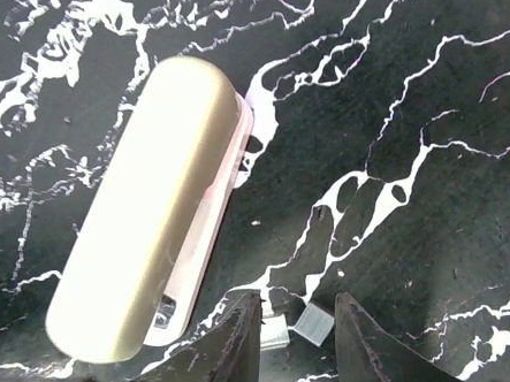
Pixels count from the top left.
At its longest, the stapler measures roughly ten centimetres.
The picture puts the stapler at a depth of fourteen centimetres.
